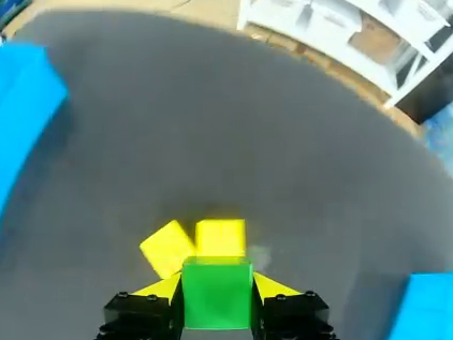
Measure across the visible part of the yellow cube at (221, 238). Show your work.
Physical size: about 3.1 cm
Endpoints: (196, 238), (245, 238)
Size in the image = 245 - 196 = 49 px
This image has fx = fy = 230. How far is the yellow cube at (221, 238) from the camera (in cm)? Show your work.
Distance = focal length * physical size / size in the image = 230 * 3.1 / 49 = 14.6 cm
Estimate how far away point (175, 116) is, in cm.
19.1
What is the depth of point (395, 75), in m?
1.02
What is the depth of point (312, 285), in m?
0.17
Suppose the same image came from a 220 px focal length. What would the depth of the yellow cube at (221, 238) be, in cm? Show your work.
Distance = focal length * physical size / size in the image = 220 * 3.1 / 49 = 13.9 cm
